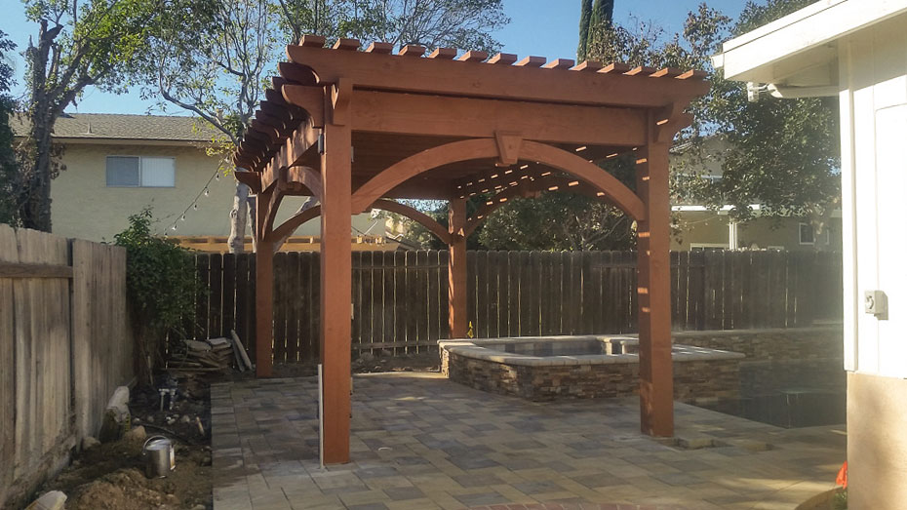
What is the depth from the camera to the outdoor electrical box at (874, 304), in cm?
439.5
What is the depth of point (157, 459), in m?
5.887
